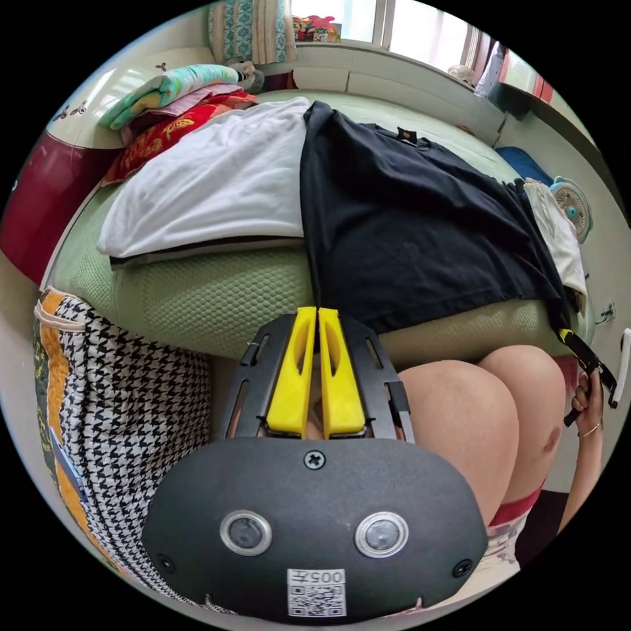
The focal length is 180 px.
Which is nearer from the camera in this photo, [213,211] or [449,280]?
[213,211]

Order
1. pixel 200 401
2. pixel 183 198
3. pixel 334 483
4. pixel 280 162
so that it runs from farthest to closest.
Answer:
pixel 200 401
pixel 280 162
pixel 183 198
pixel 334 483

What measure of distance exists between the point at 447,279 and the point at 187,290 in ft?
1.15

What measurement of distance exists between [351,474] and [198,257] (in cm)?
26.7

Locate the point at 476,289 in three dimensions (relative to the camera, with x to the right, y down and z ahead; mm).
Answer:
(230, -43, 209)

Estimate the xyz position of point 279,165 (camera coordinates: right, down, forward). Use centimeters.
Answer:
(-5.6, -21.5, 20.3)

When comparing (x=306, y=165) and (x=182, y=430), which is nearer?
(x=306, y=165)

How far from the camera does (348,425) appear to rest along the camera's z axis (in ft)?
0.21

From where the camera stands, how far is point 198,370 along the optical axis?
515 millimetres

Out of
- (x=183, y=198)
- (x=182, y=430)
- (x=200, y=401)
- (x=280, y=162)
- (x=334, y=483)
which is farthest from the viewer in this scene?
(x=200, y=401)

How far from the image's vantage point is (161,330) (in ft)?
0.71

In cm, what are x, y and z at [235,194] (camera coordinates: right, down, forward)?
(-10.8, -16.1, 19.4)

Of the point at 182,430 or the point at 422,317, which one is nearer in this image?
the point at 422,317

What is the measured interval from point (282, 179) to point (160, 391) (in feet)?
1.79

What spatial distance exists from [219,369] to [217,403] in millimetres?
142

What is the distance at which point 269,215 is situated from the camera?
0.650 feet

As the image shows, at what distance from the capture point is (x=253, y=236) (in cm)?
20.1

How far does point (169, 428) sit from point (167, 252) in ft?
1.53

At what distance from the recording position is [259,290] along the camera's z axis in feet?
0.70

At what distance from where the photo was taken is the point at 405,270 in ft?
0.71

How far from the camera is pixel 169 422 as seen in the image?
355mm

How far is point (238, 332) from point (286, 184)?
19.9 cm

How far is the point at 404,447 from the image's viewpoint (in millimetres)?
49
